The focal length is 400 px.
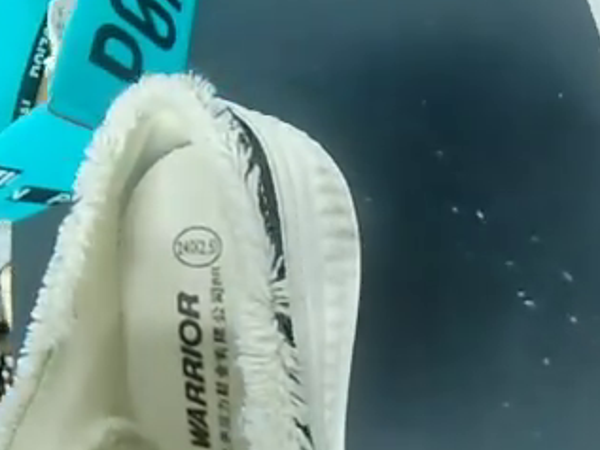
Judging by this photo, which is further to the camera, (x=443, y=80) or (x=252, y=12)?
(x=252, y=12)

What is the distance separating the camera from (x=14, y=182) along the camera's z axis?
31.1 cm

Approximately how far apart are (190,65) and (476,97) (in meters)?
0.267

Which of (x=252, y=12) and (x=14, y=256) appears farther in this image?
(x=14, y=256)

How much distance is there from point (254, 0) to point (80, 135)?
22.6 centimetres

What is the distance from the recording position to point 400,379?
0.267m

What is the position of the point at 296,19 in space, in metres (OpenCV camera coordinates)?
(-0.005, -0.200, 0.350)

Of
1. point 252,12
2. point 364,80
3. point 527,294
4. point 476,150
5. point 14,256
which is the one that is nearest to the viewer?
point 527,294

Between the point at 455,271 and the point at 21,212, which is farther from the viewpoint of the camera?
the point at 21,212

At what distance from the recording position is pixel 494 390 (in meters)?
0.244

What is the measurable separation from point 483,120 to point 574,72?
0.344ft

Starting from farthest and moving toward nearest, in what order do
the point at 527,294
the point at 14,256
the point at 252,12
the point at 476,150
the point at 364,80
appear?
1. the point at 14,256
2. the point at 252,12
3. the point at 364,80
4. the point at 476,150
5. the point at 527,294

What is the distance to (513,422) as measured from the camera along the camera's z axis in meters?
0.234

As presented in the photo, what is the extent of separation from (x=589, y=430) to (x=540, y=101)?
259 millimetres

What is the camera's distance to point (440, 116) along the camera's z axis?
0.293 metres

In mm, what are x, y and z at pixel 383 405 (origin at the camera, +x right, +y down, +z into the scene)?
(61, 130, 267)

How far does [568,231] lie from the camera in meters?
0.248

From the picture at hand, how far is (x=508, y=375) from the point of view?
24.3 cm

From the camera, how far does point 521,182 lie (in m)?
0.266

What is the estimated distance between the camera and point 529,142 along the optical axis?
269 mm

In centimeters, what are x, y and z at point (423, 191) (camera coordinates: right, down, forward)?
(8.9, -2.7, 28.7)

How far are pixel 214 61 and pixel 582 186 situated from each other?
339mm

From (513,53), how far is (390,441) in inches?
13.09
